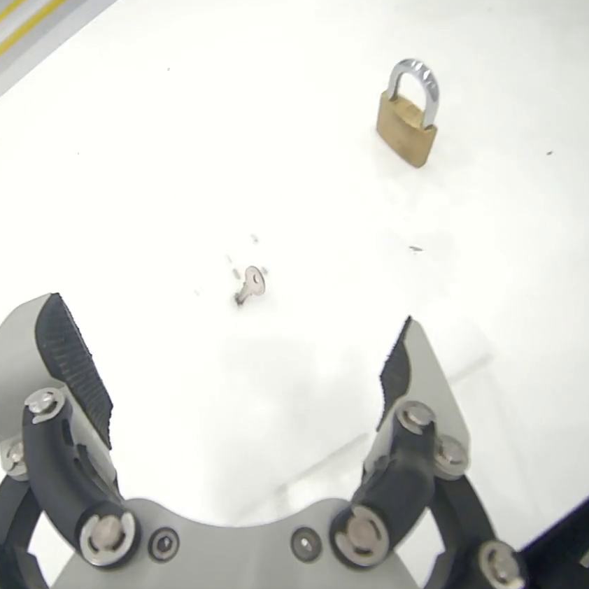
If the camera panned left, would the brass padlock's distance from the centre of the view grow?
Yes
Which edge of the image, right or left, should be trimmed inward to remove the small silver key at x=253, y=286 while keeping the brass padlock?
Left
